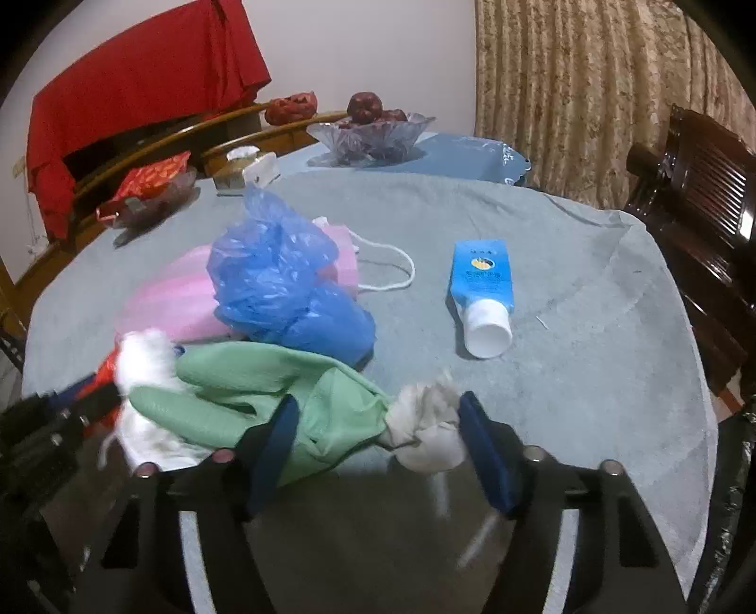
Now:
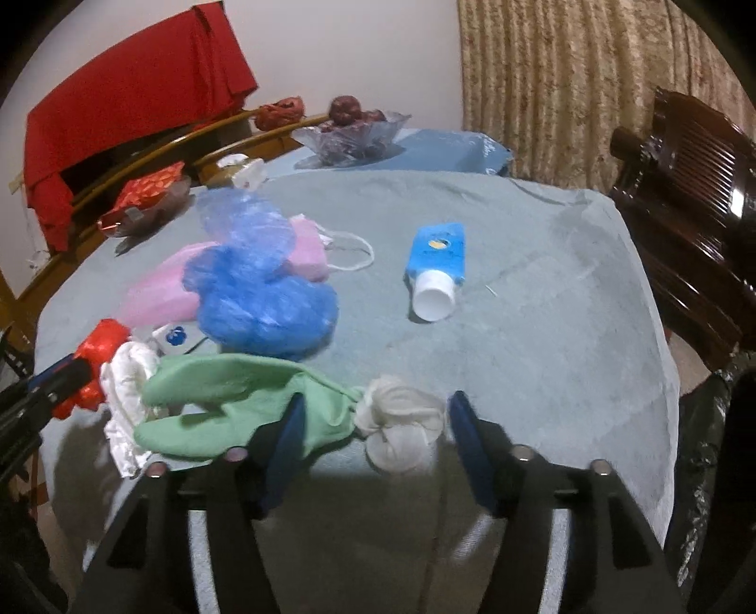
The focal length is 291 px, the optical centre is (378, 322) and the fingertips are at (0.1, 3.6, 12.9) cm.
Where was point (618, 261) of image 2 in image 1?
[660, 294]
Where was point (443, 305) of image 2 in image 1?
[500, 342]
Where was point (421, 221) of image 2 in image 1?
[455, 234]
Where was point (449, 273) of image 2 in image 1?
[502, 302]
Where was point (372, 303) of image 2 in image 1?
[414, 332]
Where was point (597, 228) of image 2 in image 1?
[637, 256]
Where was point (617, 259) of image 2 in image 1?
[659, 291]
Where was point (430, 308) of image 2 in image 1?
[485, 345]
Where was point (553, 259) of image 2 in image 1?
[598, 288]
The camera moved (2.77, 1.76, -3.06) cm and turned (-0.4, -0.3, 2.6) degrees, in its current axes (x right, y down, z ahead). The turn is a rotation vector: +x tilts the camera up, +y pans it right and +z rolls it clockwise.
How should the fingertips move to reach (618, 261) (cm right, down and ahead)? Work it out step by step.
Same point in image 1: (660, 294)
Lens distortion: too large to triangulate
Depth ≈ 17.8 cm
Right of the camera ≈ 20.2 cm
Down from the camera ≈ -5.1 cm
From the fingertips = (right, down, depth) - fingertips = (20.2, -5.1, 17.8) - (0.1, 3.6, 12.9) = (20.1, -8.7, 4.9) cm
Would the fingertips close on that exact spot? no
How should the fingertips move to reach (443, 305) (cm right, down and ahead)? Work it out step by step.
Same point in image 1: (500, 342)
Lens distortion: too large to triangulate
Depth ≈ 18.6 cm
Right of the camera = (x - centre x) × depth / focal length = (443 - 378) × 18.6 / 291 = 4.2 cm
Down from the camera = (y - centre y) × depth / focal length = (305 - 322) × 18.6 / 291 = -1.1 cm
From the fingertips = (right, down, depth) - fingertips = (4.2, -1.1, 18.6) - (0.1, 3.6, 12.9) = (4.1, -4.7, 5.7) cm
Would the fingertips close on that exact spot? no
